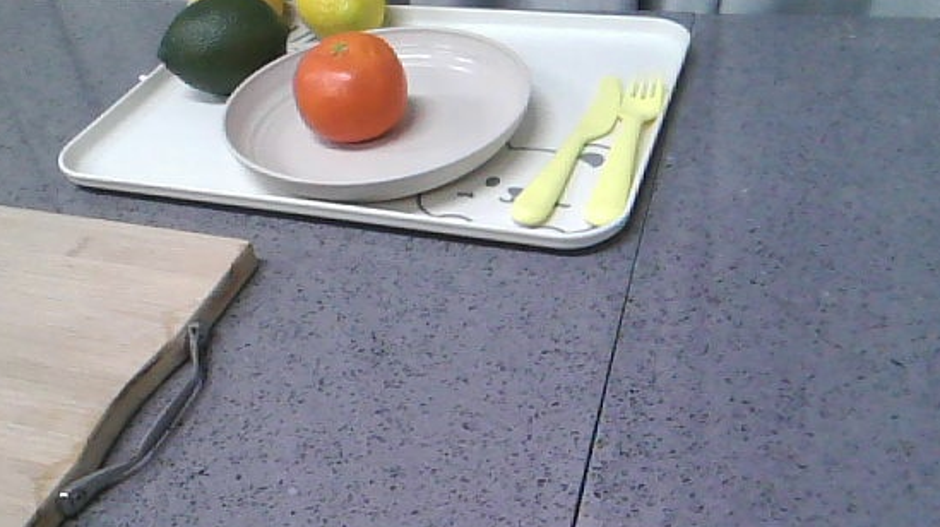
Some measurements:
closer one (the orange @ (350,89), the plate @ (468,82)): orange
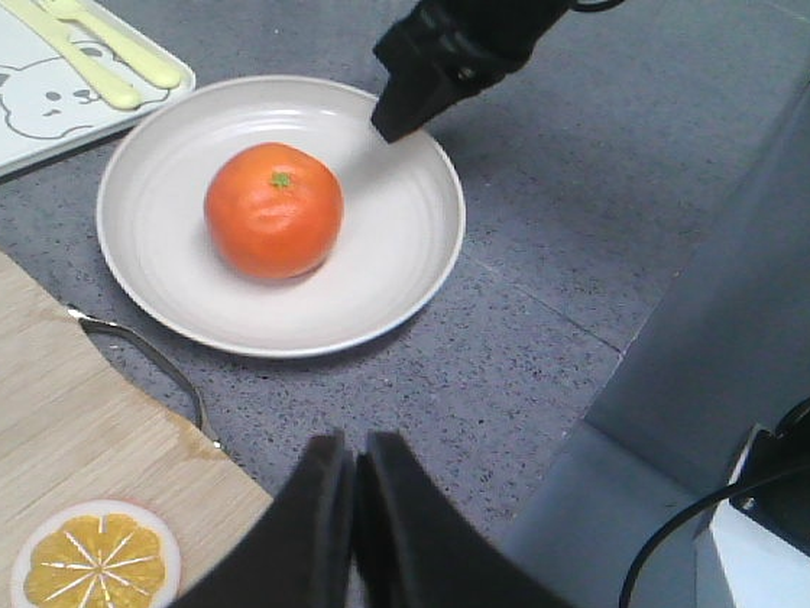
closer one (the plate @ (389,261), the orange @ (274,201)): orange
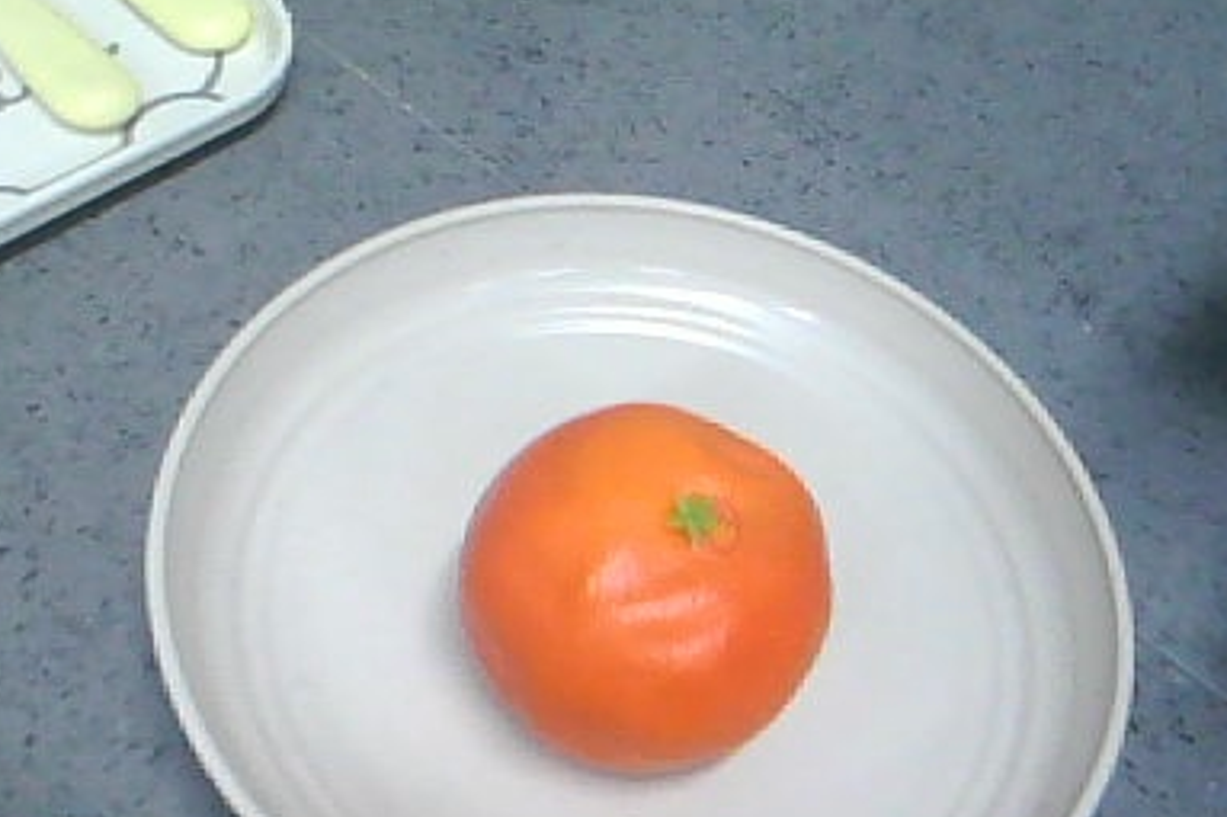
closer one (the orange @ (642,559), the plate @ (933,767)): orange
